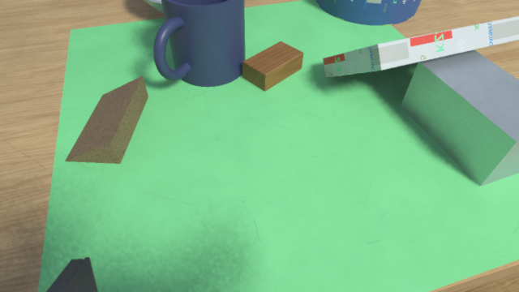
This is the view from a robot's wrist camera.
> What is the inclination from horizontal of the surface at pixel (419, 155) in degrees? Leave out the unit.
0
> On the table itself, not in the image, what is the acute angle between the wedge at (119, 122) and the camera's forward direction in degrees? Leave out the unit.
2
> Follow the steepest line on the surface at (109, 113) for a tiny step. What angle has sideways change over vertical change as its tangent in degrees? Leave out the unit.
61
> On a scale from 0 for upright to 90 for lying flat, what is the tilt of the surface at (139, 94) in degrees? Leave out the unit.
0
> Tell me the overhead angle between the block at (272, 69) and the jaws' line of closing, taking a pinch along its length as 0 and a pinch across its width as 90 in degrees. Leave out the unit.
45
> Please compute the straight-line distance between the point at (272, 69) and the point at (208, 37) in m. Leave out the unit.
0.067
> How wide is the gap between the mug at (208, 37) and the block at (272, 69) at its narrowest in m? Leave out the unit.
0.005
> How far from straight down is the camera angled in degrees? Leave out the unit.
43
